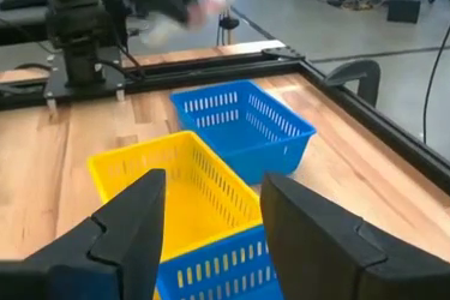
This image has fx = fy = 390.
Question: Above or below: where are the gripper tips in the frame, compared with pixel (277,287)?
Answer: above

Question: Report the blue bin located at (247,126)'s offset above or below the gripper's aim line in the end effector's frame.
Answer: down by 0.136m

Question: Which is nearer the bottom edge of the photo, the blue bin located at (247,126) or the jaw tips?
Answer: the jaw tips

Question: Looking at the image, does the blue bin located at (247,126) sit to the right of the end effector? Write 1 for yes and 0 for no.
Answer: 1

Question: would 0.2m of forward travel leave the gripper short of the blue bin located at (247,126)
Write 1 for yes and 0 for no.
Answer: 1

